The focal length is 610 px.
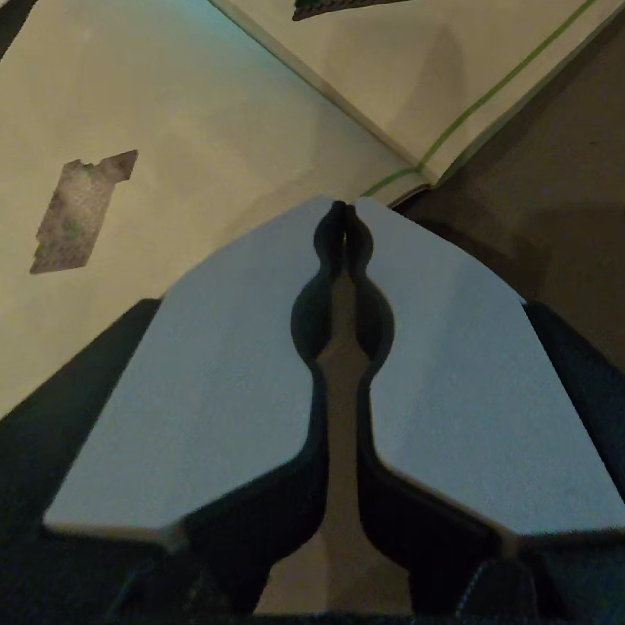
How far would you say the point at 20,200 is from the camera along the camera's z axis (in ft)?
0.808

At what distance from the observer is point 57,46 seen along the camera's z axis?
0.242 metres

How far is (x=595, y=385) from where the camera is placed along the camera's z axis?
3.18 inches

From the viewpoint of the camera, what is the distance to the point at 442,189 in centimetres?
19.9

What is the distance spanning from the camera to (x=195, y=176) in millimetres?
208

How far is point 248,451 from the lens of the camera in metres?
0.074

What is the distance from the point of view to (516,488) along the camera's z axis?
0.069 meters
